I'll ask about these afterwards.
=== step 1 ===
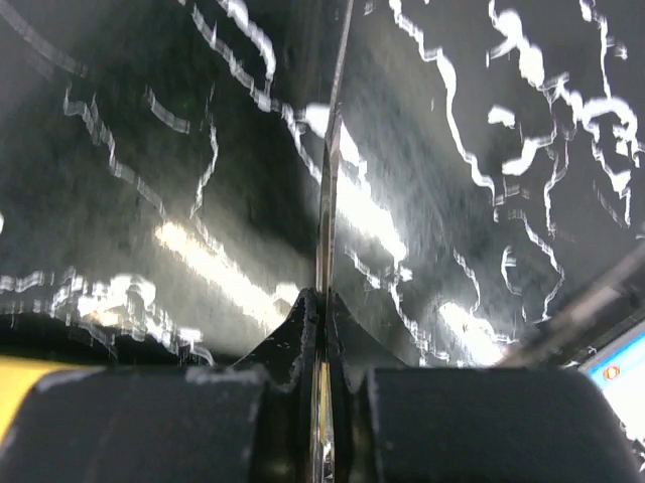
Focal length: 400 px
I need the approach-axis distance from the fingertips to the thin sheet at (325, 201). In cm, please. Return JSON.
{"answer_cm": 2.9}

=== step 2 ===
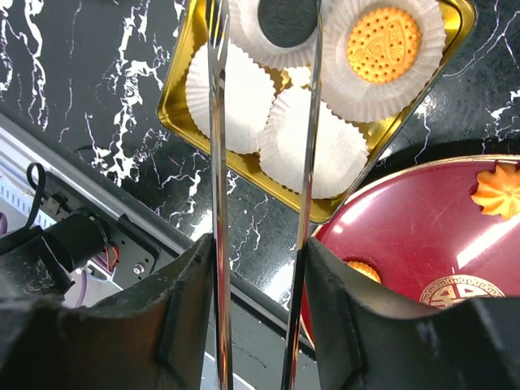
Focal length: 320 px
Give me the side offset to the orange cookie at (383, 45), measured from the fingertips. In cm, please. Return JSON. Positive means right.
{"right_cm": 8.5}

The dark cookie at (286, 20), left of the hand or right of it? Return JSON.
{"answer": "right"}

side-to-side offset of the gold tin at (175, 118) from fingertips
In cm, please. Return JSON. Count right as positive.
{"right_cm": -7.4}

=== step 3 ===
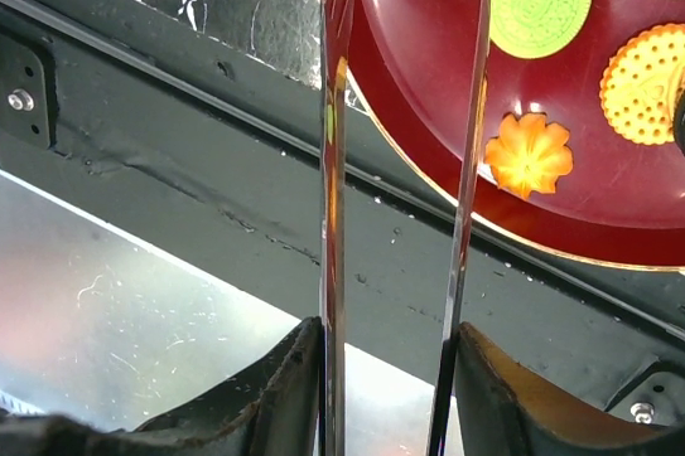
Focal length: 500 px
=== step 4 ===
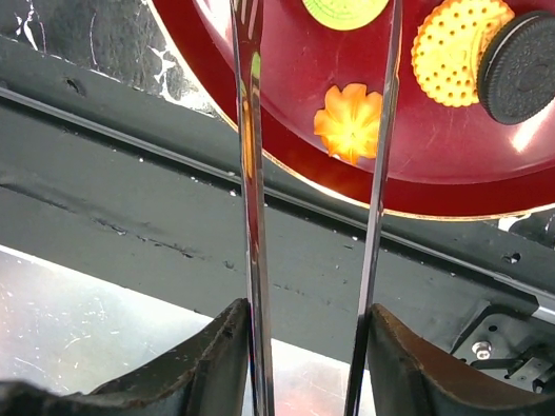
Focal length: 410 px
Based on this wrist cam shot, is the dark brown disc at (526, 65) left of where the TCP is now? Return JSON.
{"answer": false}

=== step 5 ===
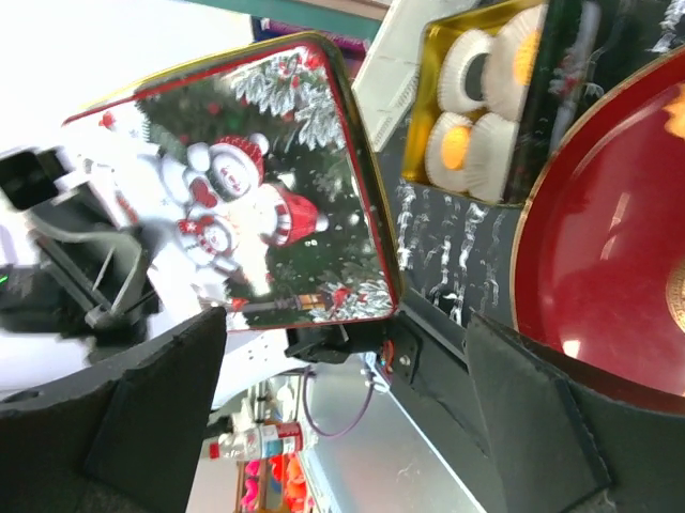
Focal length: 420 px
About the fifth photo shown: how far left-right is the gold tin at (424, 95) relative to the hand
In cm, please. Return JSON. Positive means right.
{"right_cm": 9.0}

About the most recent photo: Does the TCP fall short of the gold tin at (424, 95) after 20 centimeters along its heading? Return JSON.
{"answer": true}

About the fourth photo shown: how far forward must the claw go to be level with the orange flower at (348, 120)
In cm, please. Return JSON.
{"answer_cm": 11.6}

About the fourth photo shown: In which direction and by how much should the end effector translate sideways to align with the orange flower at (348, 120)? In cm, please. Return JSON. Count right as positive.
{"right_cm": 2.1}

